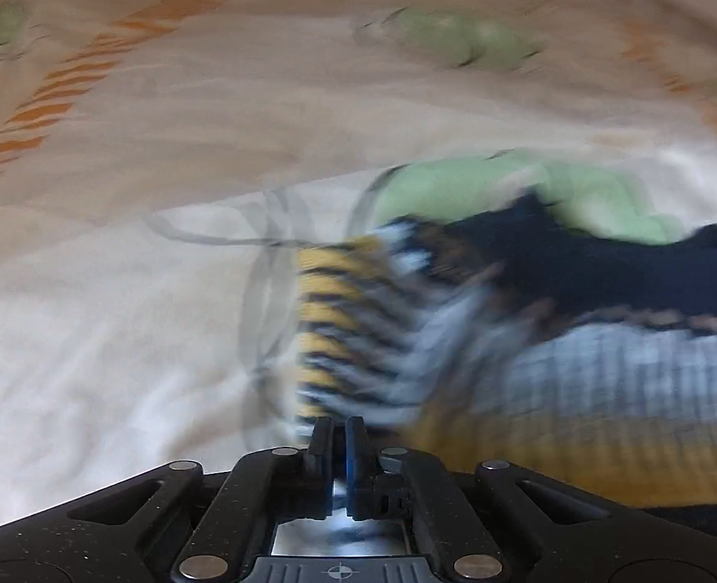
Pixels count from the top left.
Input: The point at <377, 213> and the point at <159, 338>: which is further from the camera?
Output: My answer is the point at <377, 213>.
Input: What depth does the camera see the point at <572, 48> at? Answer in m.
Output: 0.620 m from the camera.
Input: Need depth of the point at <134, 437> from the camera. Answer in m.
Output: 0.146 m, roughly.
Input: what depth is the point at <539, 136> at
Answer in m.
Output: 0.339 m.
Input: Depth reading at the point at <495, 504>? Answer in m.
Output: 0.079 m, roughly.
